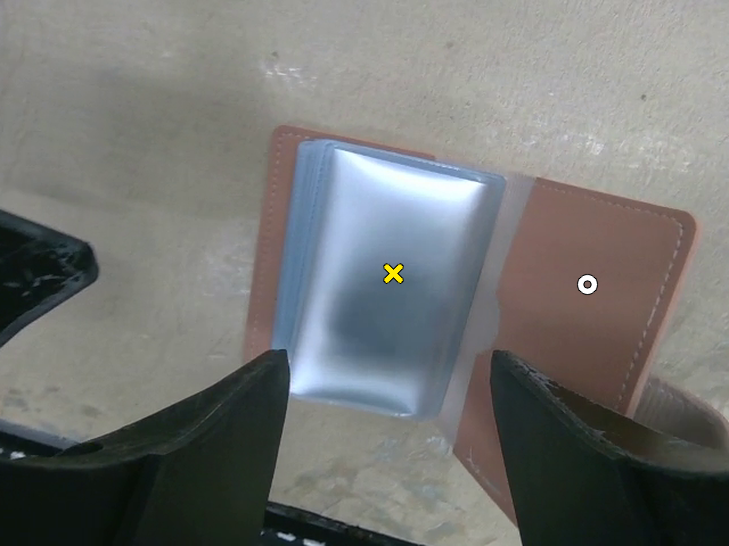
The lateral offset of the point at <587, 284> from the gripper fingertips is 5.5 centimeters right.
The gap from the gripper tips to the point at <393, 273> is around 3.9 centimeters.
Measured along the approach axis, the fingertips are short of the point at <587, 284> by 0.9 centimeters.
